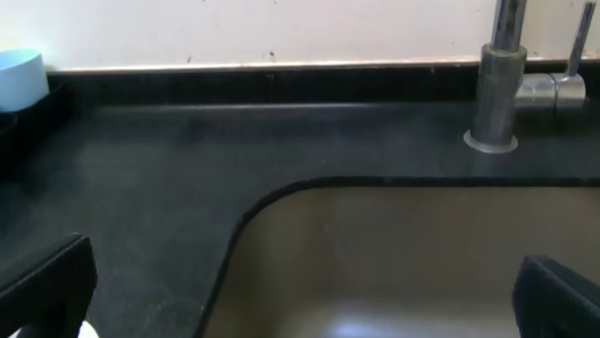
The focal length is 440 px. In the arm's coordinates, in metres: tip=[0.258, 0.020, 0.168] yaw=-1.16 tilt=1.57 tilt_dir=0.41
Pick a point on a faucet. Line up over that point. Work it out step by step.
Faucet: pixel (511, 19)
Where the gripper would land: below the picture
Error right in the picture ≈ 0.164 m
Error up in the picture ≈ 0.286 m
Picture right, in the arm's axes = (cos(yaw), sin(yaw)) = (cos(-1.16), sin(-1.16)) = (0.399, -0.917)
Picture up, in the arm's axes = (-sin(yaw), cos(yaw)) = (0.917, 0.399)
Move = error right × picture right + error up × picture up = 0.164 × (0.399, -0.917) + 0.286 × (0.917, 0.399) = (0.328, -0.036) m
Goal = tip + move = (0.258, 0.020) + (0.328, -0.036) = (0.586, -0.016) m
Distance to move = √(0.328² + (-0.036)²) = 0.330 m
Lined up before the move (within 0.02 m)? 0.330 ≥ 0.02, so no
